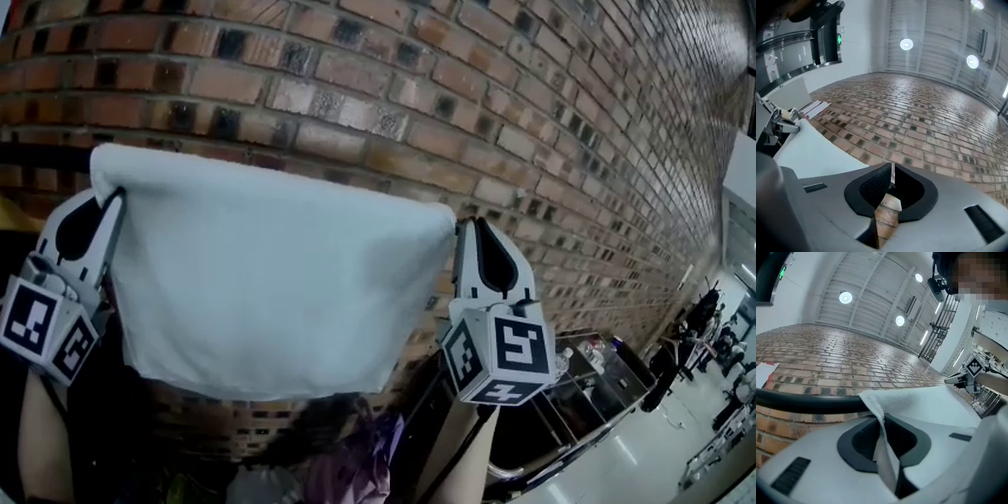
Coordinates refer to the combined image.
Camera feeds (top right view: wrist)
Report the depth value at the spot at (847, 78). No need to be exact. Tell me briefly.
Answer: The spot at (847, 78) appears at a camera distance of 211 centimetres.
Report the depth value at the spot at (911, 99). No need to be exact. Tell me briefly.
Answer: The spot at (911, 99) appears at a camera distance of 80 centimetres.
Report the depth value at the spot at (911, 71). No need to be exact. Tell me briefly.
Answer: The spot at (911, 71) appears at a camera distance of 291 centimetres.
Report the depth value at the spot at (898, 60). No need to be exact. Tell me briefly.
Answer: The spot at (898, 60) appears at a camera distance of 304 centimetres.
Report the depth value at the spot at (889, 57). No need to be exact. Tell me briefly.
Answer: The spot at (889, 57) appears at a camera distance of 310 centimetres.
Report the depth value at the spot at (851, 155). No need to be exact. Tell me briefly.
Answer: The spot at (851, 155) appears at a camera distance of 36 centimetres.
